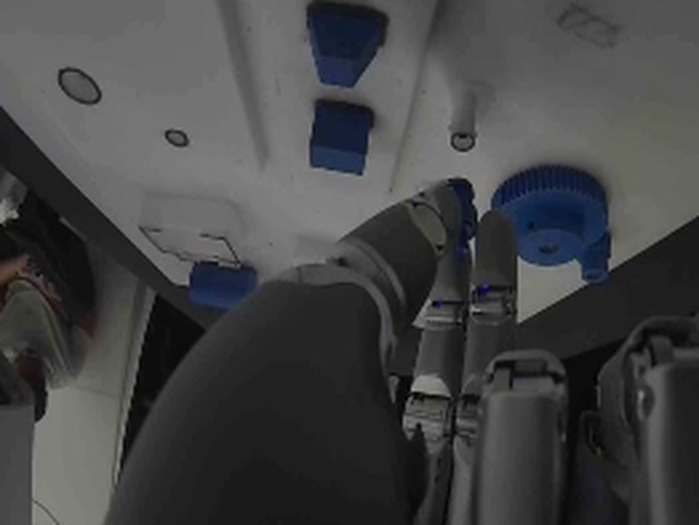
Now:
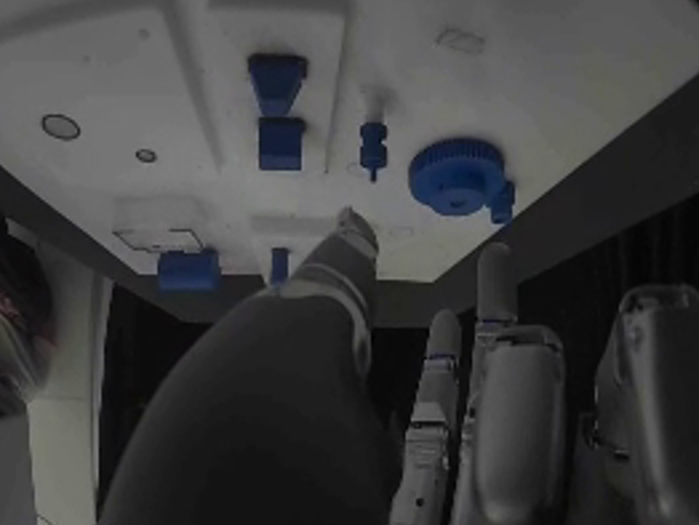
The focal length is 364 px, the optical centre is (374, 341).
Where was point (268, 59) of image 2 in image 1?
[334, 10]
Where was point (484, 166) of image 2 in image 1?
[586, 205]
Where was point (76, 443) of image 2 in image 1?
[99, 439]
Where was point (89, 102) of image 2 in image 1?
[110, 54]
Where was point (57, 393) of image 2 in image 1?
[88, 385]
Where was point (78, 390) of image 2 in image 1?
[110, 386]
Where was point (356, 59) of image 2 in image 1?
[448, 34]
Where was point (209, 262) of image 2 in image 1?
[246, 281]
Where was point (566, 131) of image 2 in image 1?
[684, 174]
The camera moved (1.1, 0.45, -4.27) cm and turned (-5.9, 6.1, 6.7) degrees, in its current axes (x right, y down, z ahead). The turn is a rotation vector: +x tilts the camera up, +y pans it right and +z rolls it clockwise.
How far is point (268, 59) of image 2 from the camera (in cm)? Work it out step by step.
Match in image 1: (334, 10)
Lens distortion: too large to triangulate
Estimated depth ≈ 11.9 cm
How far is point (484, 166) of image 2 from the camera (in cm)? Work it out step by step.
Match in image 1: (586, 205)
Lens distortion: too large to triangulate
Estimated depth ≈ 18.7 cm
